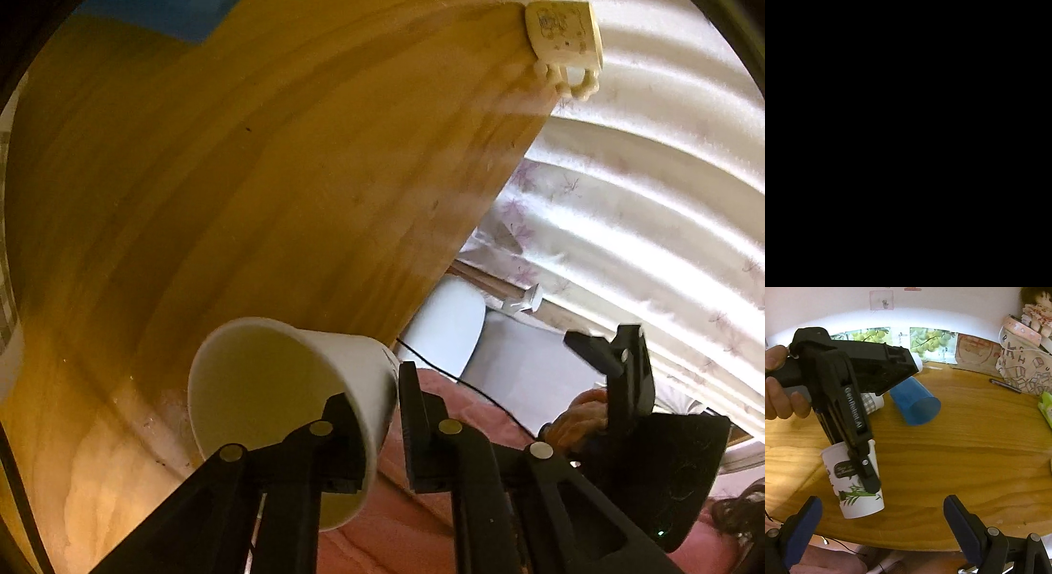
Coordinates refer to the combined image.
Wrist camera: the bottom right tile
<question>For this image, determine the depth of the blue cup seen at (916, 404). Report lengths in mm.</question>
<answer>Maybe 277 millimetres.</answer>
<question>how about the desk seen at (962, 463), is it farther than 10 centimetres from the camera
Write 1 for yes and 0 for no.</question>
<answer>1</answer>
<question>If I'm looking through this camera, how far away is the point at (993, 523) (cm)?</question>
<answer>Somewhere near 19.8 centimetres.</answer>
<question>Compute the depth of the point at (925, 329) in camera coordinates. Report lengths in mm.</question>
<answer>469 millimetres.</answer>
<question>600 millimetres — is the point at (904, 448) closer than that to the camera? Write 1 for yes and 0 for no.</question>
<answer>1</answer>
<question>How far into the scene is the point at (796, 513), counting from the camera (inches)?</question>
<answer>Somewhere near 7.5 inches.</answer>
